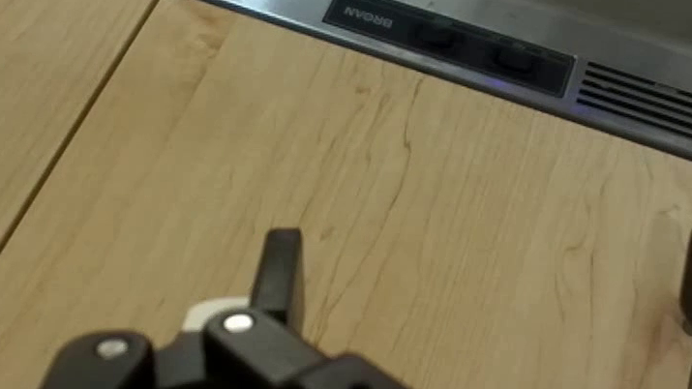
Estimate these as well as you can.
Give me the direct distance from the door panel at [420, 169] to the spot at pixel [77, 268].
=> The straight-line distance between the door panel at [420, 169] and the spot at pixel [77, 268] is 7.2 in.
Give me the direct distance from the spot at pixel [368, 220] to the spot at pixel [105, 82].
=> The straight-line distance between the spot at pixel [368, 220] and the spot at pixel [105, 82] is 6.9 in.
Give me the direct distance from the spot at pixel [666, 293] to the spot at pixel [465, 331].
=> The straight-line distance between the spot at pixel [666, 293] and the spot at pixel [465, 331] is 4.1 in.
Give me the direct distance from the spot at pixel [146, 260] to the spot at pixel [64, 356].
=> The straight-line distance between the spot at pixel [146, 260] and the spot at pixel [64, 356] is 10.4 in.
